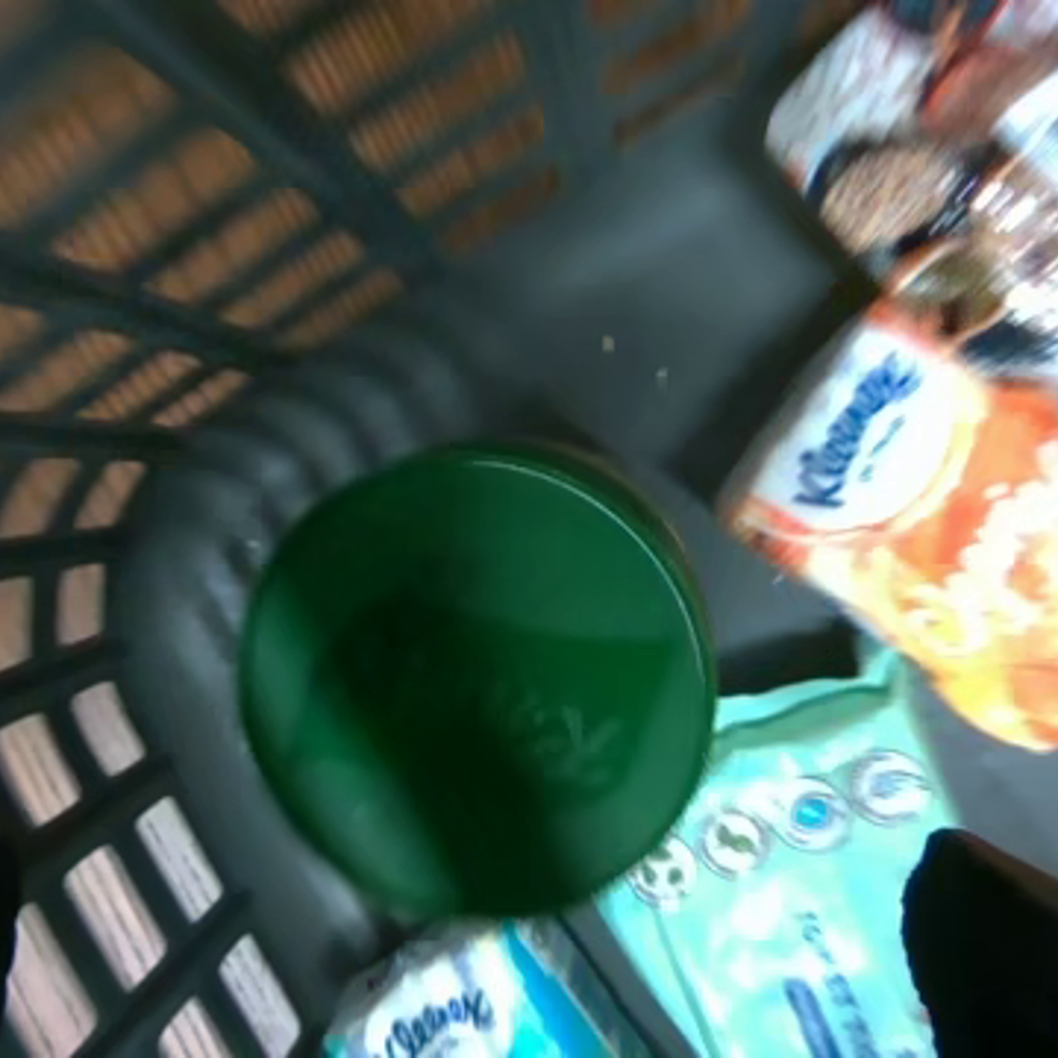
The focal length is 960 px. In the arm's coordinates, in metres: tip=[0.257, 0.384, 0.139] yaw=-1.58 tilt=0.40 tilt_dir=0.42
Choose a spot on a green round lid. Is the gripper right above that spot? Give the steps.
Green round lid: pixel (480, 686)
Spot straight below the gripper: (489, 762)
Error right in the picture ~ -0.001 m
Error up in the picture ~ 0.010 m
Picture right, in the arm's axes = (cos(yaw), sin(yaw)) = (cos(-1.58), sin(-1.58)) = (-0.009, -1.000)
Picture up, in the arm's axes = (-sin(yaw), cos(yaw)) = (1.000, -0.009)
Move = error right * picture right + error up * picture up = -0.001 * (-0.009, -1.000) + 0.010 * (1.000, -0.009) = (0.010, 0.001) m
New position = tip + move = (0.257, 0.384) + (0.010, 0.001) = (0.267, 0.385) m
Distance to move = sqrt(0.010**2 + 0.001**2) = 0.010 m
Lined up (within 0.02 m)? 0.010 < 0.02, so yes
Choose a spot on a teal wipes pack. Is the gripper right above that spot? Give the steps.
Teal wipes pack: pixel (753, 915)
Spot straight below the gripper: (489, 762)
Error right in the picture ~ 0.044 m
Error up in the picture ~ -0.049 m
Picture right, in the arm's axes = (cos(yaw), sin(yaw)) = (cos(-1.58), sin(-1.58)) = (-0.009, -1.000)
Picture up, in the arm's axes = (-sin(yaw), cos(yaw)) = (1.000, -0.009)
Move = error right * picture right + error up * picture up = 0.044 * (-0.009, -1.000) + (-0.049) * (1.000, -0.009) = (-0.049, -0.044) m
New position = tip + move = (0.257, 0.384) + (-0.049, -0.044) = (0.208, 0.340) m
Distance to move = sqrt((-0.049)**2 + (-0.044)**2) = 0.066 m
Lined up (within 0.02 m)? 0.066 >= 0.02, so no
